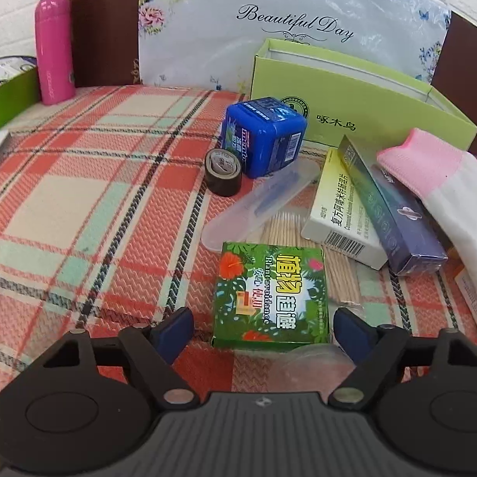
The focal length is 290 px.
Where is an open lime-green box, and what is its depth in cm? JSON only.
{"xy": [348, 108], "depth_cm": 27.5}
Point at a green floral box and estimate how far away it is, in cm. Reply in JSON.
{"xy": [271, 296], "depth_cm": 15.2}
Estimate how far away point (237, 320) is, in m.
0.141
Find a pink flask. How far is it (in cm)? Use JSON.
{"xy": [54, 48], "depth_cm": 28.1}
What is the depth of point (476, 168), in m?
0.203
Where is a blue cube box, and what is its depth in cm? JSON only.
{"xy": [263, 135], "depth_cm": 21.9}
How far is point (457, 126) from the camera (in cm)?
26.1
